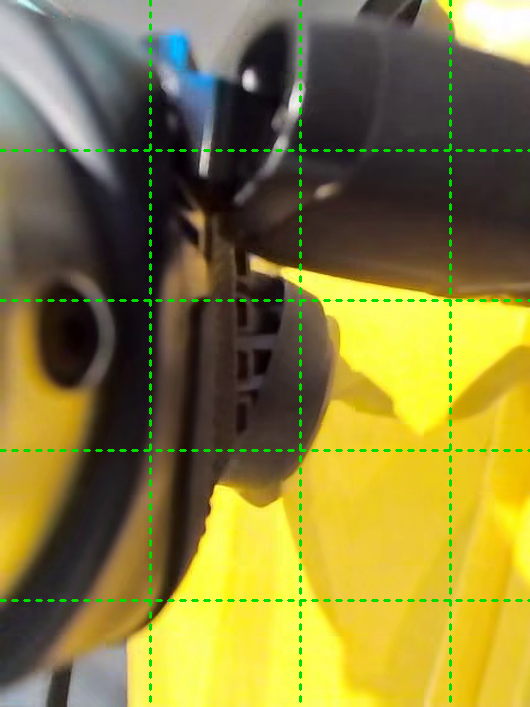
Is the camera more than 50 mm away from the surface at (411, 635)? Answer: yep
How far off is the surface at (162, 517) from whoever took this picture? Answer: 47 mm
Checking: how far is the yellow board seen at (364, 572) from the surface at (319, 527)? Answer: 27 mm
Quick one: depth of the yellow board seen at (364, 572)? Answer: 122 mm
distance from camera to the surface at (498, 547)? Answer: 93 mm
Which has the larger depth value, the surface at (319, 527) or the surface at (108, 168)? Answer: the surface at (319, 527)
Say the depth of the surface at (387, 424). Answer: 136 mm
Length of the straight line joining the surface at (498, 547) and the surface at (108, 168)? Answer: 127 mm
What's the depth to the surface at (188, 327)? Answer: 51 mm
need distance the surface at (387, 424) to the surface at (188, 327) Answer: 109 mm
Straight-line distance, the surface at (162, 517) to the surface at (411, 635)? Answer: 104 mm
